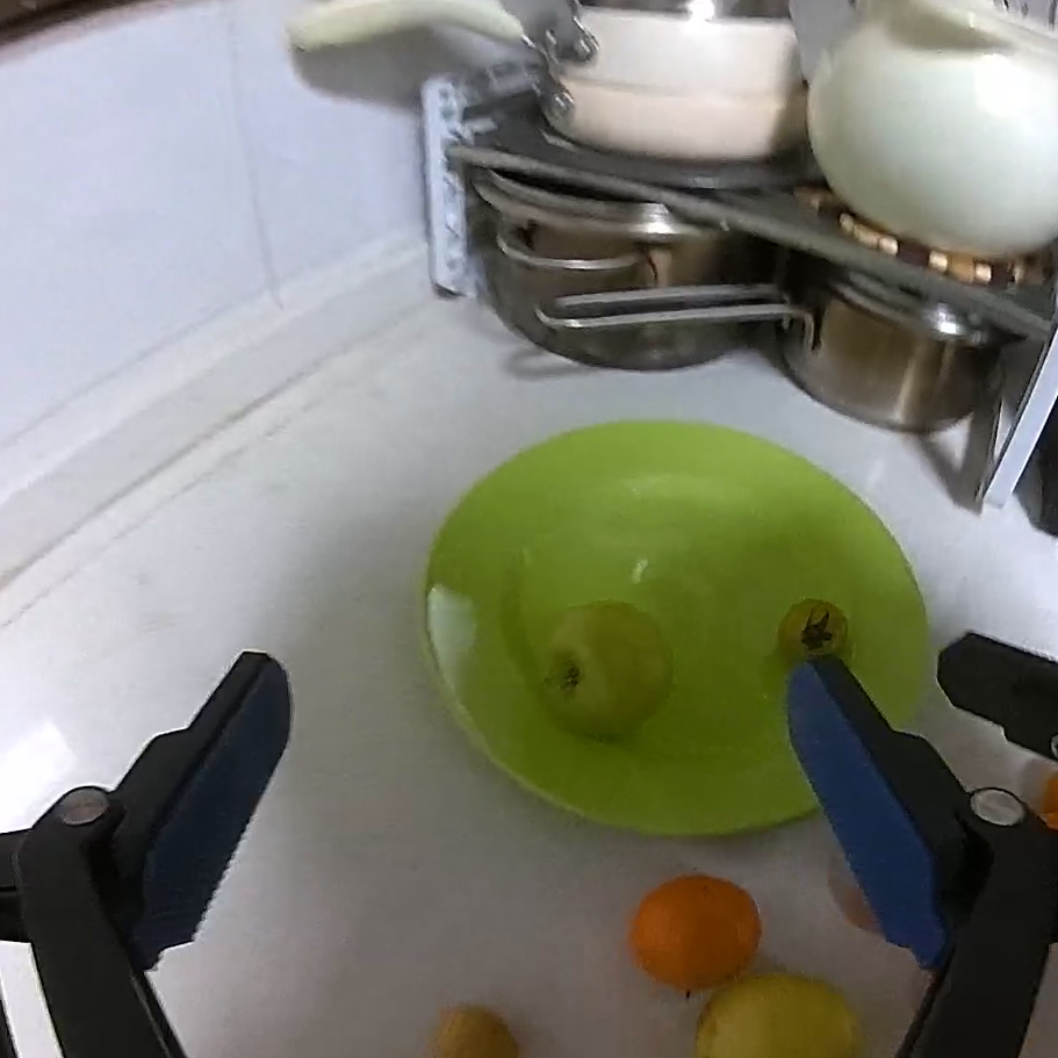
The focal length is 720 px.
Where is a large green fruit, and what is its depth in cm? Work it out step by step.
Position in the image: (607, 674)
Endpoints: (544, 670), (673, 670)
Span in the image = 673 - 544 = 129 px
Physical span ~ 4.6 cm
Depth = focal length * physical span / span in the image = 720 * 4.6 / 129 = 25.7 cm
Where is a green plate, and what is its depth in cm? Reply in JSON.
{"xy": [705, 526], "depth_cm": 34.2}
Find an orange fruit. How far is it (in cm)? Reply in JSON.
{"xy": [698, 926], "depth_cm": 17.7}
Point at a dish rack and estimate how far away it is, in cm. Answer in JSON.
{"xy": [479, 117], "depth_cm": 42.9}
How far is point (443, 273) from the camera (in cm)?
49.2
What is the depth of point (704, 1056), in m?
0.149
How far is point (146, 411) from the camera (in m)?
0.355
